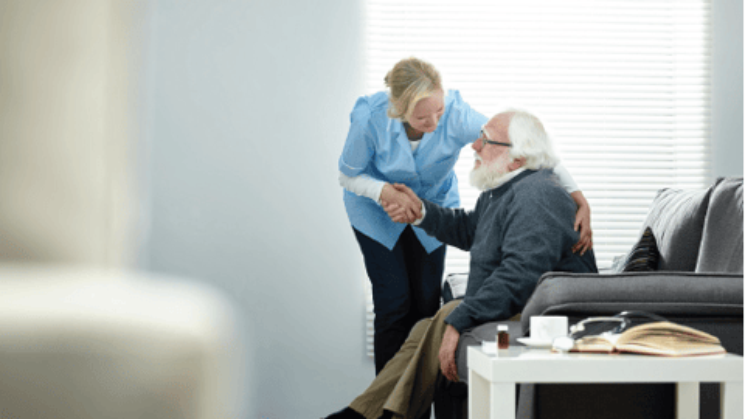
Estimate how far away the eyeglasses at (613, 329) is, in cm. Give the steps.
Endpoints: (555, 339), (665, 320)
True size ≈ 21.7 cm
Apparent size = √((665 − 555)² + (339 − 320)²) = 112 px
Focal length ≈ 1610 px
Depth = focal length × true size / apparent size = 1610 × 21.7 / 112 = 311.9 cm
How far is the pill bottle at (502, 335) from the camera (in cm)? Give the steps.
Endpoints: (503, 324), (502, 349)
True size ≈ 4.9 cm
Apparent size = √((503 − 502)² + (349 − 324)²) = 25 px
Depth = focal length × true size / apparent size = 1610 × 4.9 / 25 = 315.6 cm
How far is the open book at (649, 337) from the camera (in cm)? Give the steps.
Endpoints: (574, 340), (720, 340)
True size ≈ 27.3 cm
Apparent size = 720 − 574 = 146 px
Depth = focal length × true size / apparent size = 1610 × 27.3 / 146 = 301.0 cm
